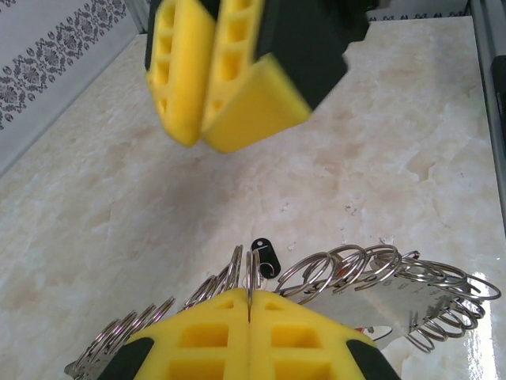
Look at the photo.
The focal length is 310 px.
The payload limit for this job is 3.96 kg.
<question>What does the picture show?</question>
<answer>Robot gripper parts are seen above a pale mottled surface, with shiny coiled metal rings and a small black piece with a hole near the jaws.</answer>
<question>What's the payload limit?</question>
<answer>3.96 kg</answer>
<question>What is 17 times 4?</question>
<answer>68</answer>
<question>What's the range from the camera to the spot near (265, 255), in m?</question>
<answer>0.327</answer>
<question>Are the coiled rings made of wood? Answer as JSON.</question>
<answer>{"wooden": false, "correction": "The coiled rings look like shiny metal."}</answer>
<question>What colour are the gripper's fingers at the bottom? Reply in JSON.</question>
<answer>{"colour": "yellow"}</answer>
